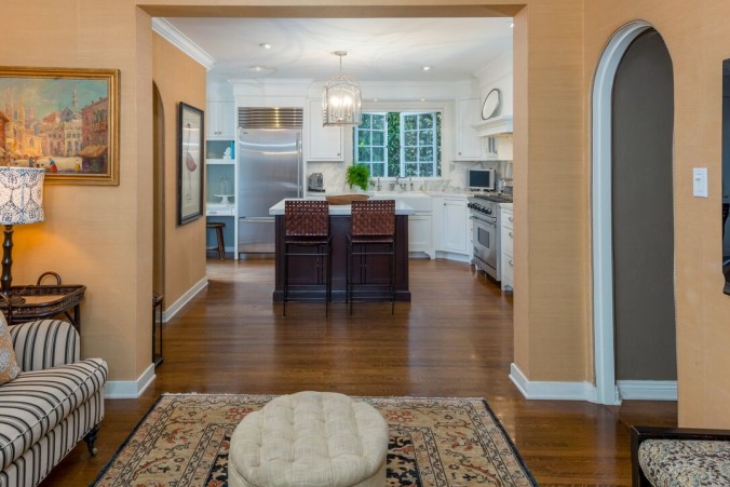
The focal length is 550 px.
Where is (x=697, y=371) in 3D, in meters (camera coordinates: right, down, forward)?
(1.38, 0.53, 2.35)

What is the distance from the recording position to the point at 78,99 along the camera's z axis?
3244 millimetres

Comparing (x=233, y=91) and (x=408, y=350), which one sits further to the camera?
(x=233, y=91)

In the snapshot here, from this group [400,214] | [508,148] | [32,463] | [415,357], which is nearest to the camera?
[32,463]

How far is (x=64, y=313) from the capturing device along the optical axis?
330 cm

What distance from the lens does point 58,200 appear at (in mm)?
3297

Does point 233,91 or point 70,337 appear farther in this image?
point 233,91

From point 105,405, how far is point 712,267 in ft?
10.6

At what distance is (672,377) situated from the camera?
3405 millimetres

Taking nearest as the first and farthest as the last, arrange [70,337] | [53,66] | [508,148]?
[70,337], [53,66], [508,148]

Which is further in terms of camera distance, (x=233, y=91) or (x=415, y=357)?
(x=233, y=91)

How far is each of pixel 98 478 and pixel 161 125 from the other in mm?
3363

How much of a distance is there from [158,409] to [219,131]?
20.3ft

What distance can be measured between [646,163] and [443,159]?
18.9 feet

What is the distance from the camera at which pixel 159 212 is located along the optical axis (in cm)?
499

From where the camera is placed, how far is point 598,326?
333 cm

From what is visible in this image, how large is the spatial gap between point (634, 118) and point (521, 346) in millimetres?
1540

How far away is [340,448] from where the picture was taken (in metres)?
1.85

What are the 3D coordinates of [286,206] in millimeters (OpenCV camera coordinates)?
(-764, -359, 5283)

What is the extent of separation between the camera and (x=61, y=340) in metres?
2.59

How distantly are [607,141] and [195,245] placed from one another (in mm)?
4390

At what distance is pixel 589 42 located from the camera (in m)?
3.25

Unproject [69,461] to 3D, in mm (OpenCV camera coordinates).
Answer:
(-1407, 1038, 2579)
